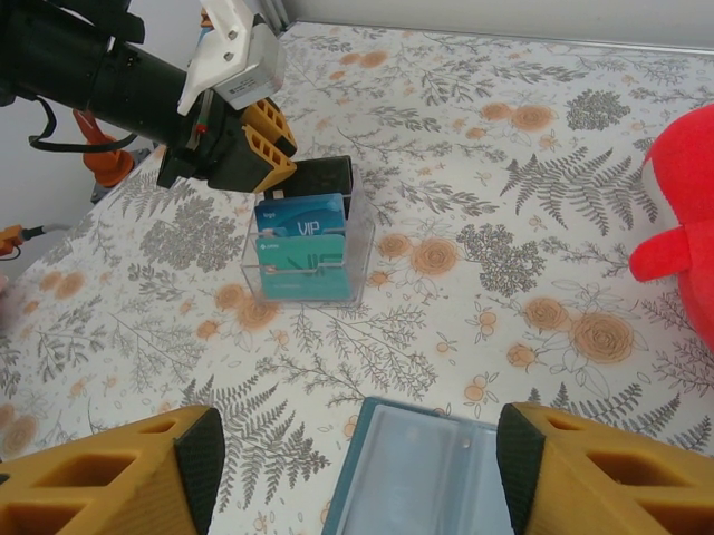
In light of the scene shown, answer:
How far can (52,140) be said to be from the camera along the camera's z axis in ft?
2.060

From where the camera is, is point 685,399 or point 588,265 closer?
point 685,399

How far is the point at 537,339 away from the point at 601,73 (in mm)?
320

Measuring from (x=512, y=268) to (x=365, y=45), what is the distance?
448mm

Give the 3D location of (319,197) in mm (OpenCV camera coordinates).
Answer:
(-35, -62, 395)

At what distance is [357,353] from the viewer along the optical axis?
1.197 ft

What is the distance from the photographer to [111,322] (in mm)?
478

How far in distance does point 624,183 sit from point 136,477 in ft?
1.390

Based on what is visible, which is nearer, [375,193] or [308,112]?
[375,193]

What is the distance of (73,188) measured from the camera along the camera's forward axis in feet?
2.205

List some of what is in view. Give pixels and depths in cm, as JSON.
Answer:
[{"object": "card holder", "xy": [418, 468], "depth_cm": 29.1}]

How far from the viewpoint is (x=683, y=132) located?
0.958 ft

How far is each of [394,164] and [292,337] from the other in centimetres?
21.9

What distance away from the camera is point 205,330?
0.430 metres

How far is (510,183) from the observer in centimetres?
41.6

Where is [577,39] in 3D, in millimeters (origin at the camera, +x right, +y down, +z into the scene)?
(264, -274, 525)

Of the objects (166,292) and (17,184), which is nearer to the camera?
(166,292)

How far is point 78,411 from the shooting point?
0.421 meters
